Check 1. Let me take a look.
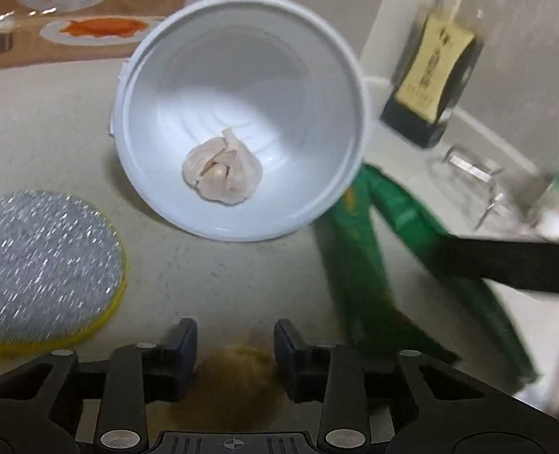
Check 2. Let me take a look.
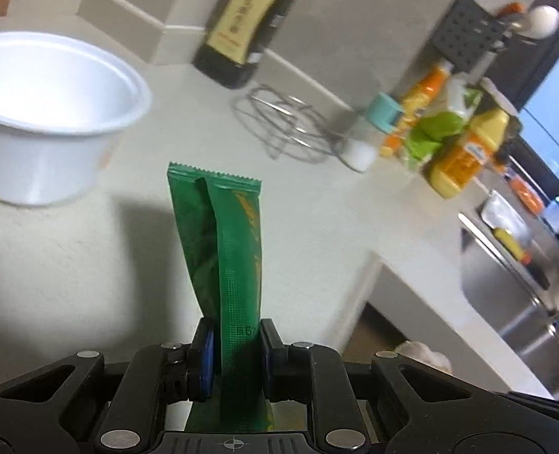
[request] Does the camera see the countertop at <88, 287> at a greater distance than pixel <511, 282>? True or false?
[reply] false
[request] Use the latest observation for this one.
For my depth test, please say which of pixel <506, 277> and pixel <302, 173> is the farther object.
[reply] pixel <506, 277>
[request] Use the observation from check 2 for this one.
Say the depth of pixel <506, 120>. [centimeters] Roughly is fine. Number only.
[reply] 65
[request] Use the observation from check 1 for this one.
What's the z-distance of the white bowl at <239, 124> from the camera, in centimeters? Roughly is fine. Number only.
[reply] 27
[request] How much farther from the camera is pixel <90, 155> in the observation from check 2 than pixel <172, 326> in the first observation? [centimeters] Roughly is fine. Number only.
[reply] 3
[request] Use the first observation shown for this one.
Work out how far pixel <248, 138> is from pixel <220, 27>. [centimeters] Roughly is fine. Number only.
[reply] 9
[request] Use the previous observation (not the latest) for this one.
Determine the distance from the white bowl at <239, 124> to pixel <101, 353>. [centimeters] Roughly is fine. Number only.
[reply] 18
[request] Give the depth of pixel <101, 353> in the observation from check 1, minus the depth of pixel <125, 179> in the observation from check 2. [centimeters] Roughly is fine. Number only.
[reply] -14
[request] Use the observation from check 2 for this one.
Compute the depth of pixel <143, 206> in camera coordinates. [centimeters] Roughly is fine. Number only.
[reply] 28
